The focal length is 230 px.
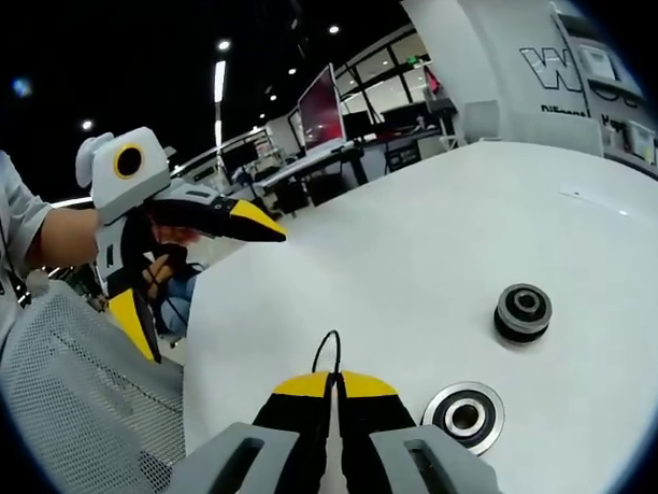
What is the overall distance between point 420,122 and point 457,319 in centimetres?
273.3

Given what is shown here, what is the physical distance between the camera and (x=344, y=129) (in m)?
0.53

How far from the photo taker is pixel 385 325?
16.3 cm

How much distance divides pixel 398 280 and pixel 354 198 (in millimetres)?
336

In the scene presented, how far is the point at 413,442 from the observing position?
0.139 ft

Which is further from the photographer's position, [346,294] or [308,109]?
[308,109]

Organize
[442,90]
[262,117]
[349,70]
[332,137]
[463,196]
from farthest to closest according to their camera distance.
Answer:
[262,117] → [349,70] → [442,90] → [332,137] → [463,196]

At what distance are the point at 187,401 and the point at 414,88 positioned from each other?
12.988 feet

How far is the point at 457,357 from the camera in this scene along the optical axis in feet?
0.37

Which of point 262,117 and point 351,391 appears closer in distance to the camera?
point 351,391

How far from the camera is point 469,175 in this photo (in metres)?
0.41

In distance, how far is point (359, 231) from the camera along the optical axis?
0.33 metres

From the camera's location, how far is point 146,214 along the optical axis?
0.16m

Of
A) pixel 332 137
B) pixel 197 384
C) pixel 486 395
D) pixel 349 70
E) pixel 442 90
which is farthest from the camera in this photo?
pixel 349 70

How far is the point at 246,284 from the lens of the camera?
30.8 centimetres

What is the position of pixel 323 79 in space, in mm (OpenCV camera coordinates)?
(-20, -487, 528)

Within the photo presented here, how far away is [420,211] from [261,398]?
1.033 ft

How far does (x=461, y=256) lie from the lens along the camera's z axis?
0.654 ft

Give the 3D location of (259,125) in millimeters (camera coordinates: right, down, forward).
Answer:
(-1562, -2742, 4433)

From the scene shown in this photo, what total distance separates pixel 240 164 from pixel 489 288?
3908 millimetres

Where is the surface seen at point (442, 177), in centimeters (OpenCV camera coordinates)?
(25.5, -16.1, 45.3)

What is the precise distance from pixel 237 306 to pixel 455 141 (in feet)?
8.20

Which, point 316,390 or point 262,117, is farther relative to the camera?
point 262,117
